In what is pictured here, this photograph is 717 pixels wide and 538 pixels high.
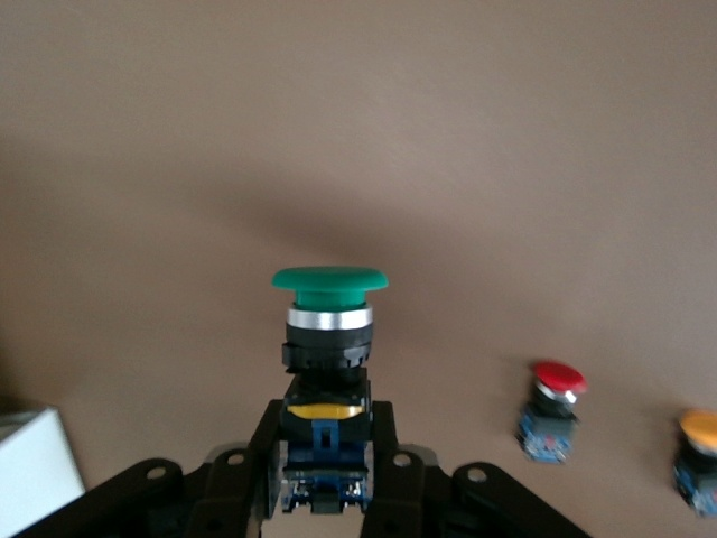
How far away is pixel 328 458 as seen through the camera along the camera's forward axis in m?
0.127

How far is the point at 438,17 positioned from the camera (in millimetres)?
308

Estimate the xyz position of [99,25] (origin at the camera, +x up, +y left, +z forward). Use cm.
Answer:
(18.1, 19.3, 31.6)

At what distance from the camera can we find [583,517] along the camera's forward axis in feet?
1.311

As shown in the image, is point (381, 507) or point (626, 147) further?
point (626, 147)

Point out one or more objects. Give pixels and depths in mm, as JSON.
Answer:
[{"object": "green-capped button", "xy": [329, 286], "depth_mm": 142}, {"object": "red-capped button", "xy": [552, 392], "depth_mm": 344}]

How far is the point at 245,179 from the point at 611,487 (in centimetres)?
41.9

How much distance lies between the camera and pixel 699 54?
1.012 feet

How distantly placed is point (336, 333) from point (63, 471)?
40.0 centimetres

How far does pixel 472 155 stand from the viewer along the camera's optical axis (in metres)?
0.329

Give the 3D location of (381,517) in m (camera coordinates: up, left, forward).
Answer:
(-0.052, -0.004, 0.090)

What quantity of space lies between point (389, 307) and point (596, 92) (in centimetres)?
22.5

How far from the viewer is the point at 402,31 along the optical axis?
31.1 cm

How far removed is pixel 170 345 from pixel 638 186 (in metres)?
0.401

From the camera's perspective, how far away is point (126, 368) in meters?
0.379

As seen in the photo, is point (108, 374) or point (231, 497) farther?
point (108, 374)

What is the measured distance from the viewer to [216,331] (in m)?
0.369
